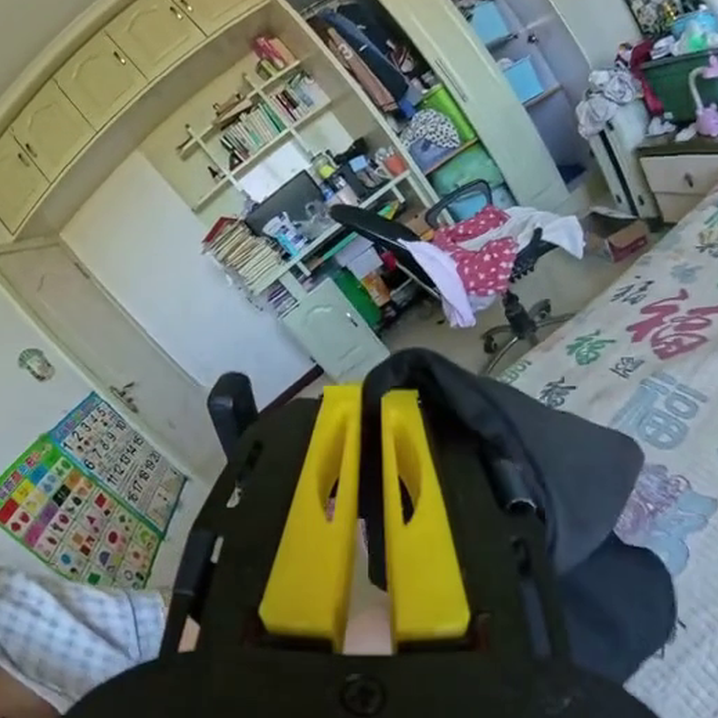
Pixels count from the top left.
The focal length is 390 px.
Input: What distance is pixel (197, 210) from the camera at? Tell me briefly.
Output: Along the camera's viewing axis, pixel (197, 210) is 235 centimeters out.
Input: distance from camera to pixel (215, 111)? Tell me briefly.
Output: The camera is separated from pixel (215, 111) by 213 centimeters.
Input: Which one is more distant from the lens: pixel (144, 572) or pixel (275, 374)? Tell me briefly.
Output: From the camera's viewpoint, the farther of pixel (144, 572) and pixel (275, 374) is pixel (275, 374).
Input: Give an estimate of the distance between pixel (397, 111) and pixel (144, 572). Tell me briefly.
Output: As the crow flies, pixel (397, 111) to pixel (144, 572) is 253 centimeters.
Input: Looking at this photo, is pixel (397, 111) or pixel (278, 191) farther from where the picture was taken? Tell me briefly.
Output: Comparing pixel (278, 191) and pixel (397, 111), the more distant object is pixel (278, 191).
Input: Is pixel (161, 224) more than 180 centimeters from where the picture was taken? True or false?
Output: True
